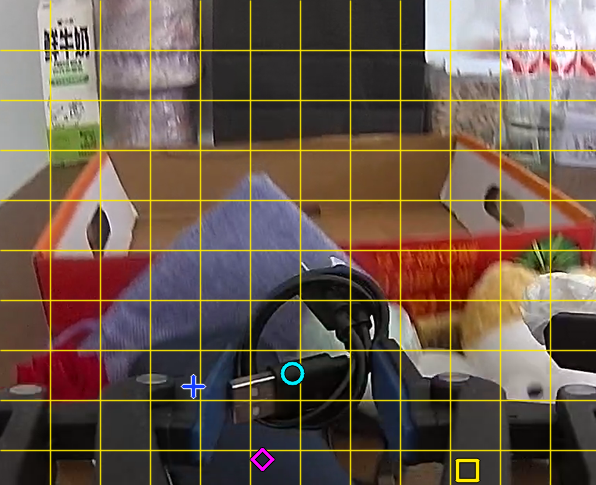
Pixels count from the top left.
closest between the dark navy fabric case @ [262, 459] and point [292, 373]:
point [292, 373]
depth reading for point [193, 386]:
11 cm
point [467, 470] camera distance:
7 cm
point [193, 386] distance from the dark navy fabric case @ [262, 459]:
12 cm
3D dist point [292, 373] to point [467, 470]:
8 cm
